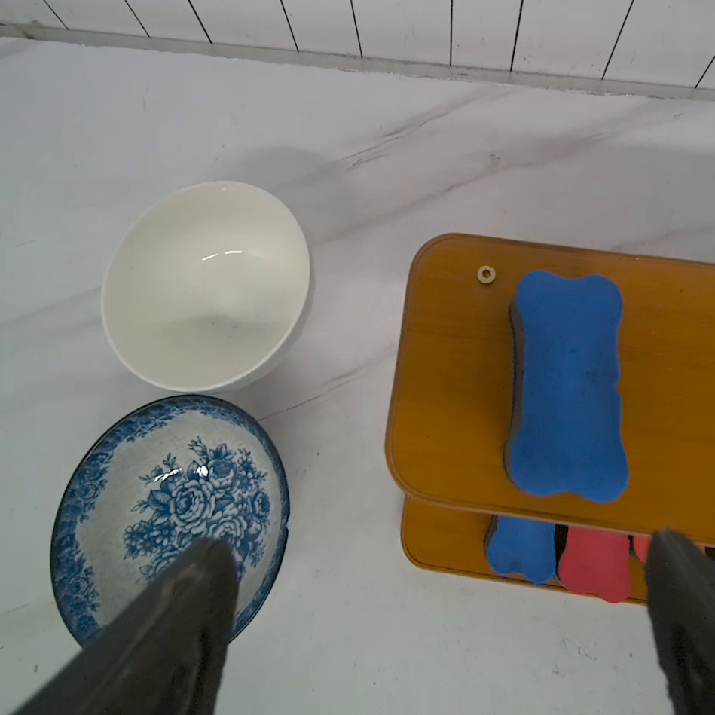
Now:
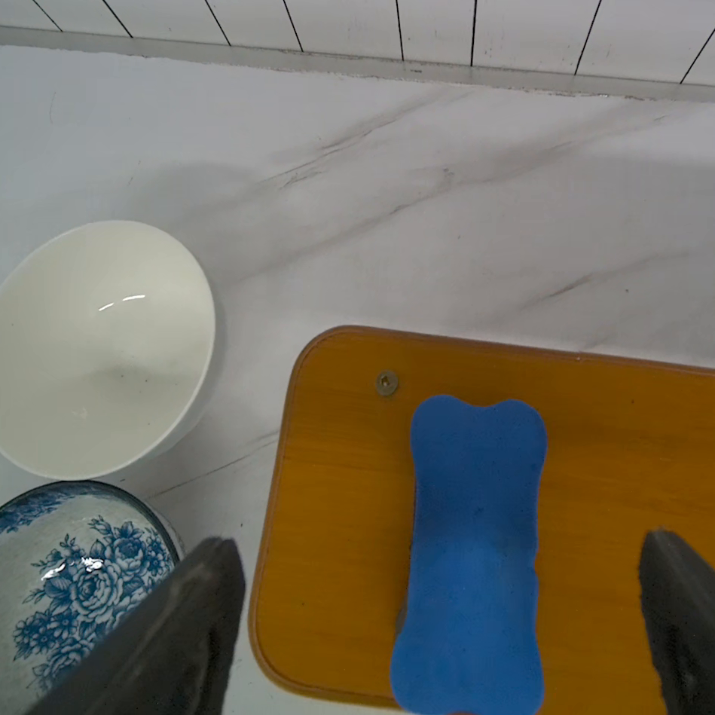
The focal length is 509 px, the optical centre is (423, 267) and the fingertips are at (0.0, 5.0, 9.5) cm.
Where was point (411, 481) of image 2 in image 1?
[516, 335]
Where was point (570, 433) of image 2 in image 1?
[634, 313]
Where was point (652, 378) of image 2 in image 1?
[697, 274]
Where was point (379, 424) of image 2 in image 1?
[482, 306]
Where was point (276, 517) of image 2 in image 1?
[403, 373]
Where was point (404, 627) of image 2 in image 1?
[517, 435]
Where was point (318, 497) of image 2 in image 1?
[436, 359]
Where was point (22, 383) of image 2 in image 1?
[139, 317]
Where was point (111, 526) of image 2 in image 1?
[207, 448]
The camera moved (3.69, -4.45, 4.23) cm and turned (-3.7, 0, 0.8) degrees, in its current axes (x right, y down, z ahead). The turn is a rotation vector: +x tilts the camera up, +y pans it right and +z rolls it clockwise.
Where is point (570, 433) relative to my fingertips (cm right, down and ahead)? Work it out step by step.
Same point in image 1: (634, 313)
Lens distortion: small
With the camera's turn undone = (634, 313) rotated by (3.7, 0, -0.8) degrees = (634, 277)
Shift in y = 277 - 433 = -156 px
Pixels from centre = 277 - 267 = 10 px
Depth = (focal length * move down - pixels from centre * move ahead) / shift = (509 * (-4.45) - 10 * 4.23) / (-156) = (-2265.05 - 42.3) / (-156) = -2307.35 / (-156) = 14.8 cm
Right of the camera: about 4.3 cm
Down from the camera: about 4.5 cm
From the fingertips = (right, down, depth) - fingertips = (4.3, 4.5, 14.8) - (0.0, 5.0, 9.5) = (4.3, -0.5, 5.3) cm
Would closing now pinch that exact spot? no
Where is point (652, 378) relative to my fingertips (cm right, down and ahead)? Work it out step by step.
Same point in image 1: (697, 274)
Lens distortion: small
With the camera's turn undone = (697, 274) rotated by (3.7, 0, -0.8) degrees = (697, 237)
Shift in y = 237 - 378 = -141 px
Pixels from centre = 237 - 267 = -30 px
Depth = (focal length * move down - pixels from centre * move ahead) / shift = (509 * (-4.45) - (-30) * 4.23) / (-141) = (-2265.05 - (-126.9)) / (-141) = -2138.15 / (-141) = 15.2 cm
Right of the camera: about 6.8 cm
Down from the camera: about 3.1 cm
From the fingertips = (right, down, depth) - fingertips = (6.8, 3.1, 15.2) - (0.0, 5.0, 9.5) = (6.8, -1.9, 5.7) cm
Would closing now pinch that exact spot? no
